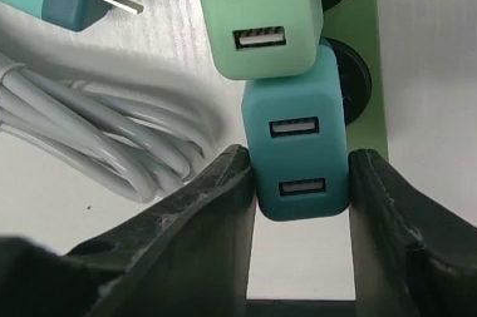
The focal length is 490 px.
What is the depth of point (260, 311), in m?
0.266
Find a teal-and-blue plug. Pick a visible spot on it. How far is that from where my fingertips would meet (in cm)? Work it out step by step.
Where the fingertips would meet: pixel (302, 154), depth ≈ 14.9 cm
Teal-and-blue plug: pixel (295, 128), depth ≈ 12.4 cm
Ahead = object depth - fingertip depth = 12.4 - 14.9 = -2.5 cm
Right of the fingertips ≈ -0.1 cm
Down from the fingertips ≈ -1.0 cm
Straight-line distance = sqrt(ahead^2 + right^2 + down^2) = sqrt((-2.5)^2 + (-0.1)^2 + (-1.0)^2) = 2.7 cm
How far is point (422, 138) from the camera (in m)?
0.212
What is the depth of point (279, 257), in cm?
24.8
